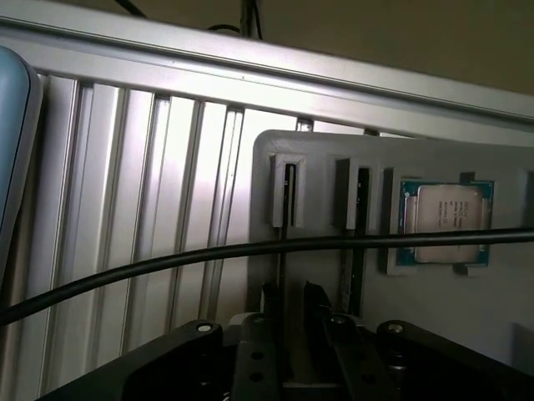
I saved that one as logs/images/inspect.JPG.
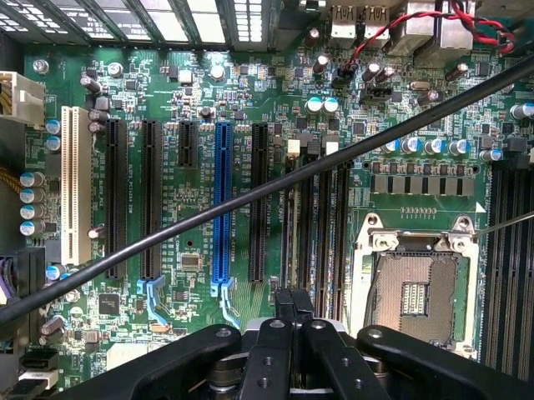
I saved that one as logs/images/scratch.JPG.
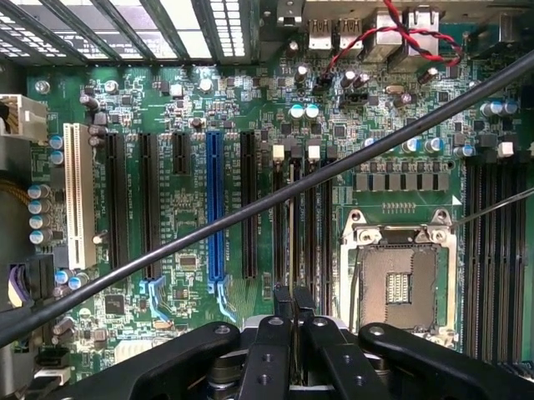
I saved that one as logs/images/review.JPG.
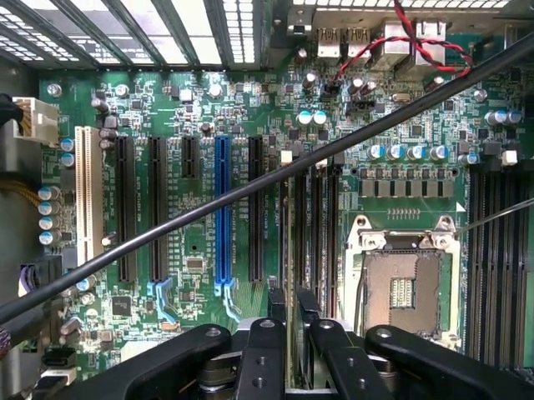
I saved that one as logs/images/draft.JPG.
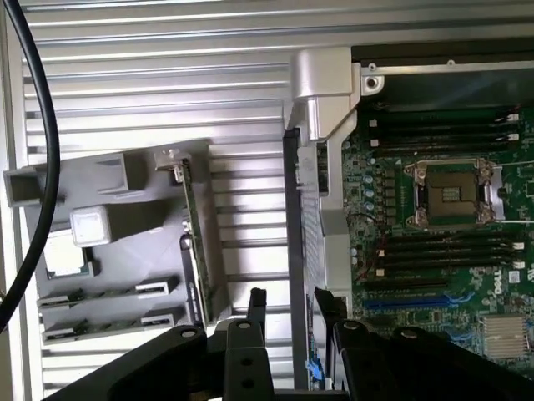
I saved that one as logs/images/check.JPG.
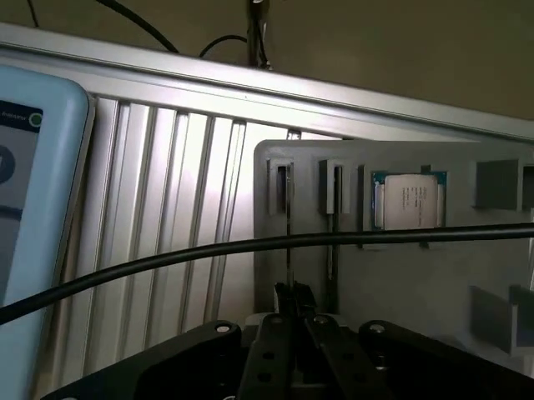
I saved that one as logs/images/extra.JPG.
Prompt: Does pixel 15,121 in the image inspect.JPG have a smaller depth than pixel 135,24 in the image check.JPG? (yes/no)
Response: yes

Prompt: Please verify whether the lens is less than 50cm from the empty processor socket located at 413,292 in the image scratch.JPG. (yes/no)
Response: yes

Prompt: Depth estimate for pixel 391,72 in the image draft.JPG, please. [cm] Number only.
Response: 20.9

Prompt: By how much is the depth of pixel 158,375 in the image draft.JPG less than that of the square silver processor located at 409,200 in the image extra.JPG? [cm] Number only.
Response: 13.7

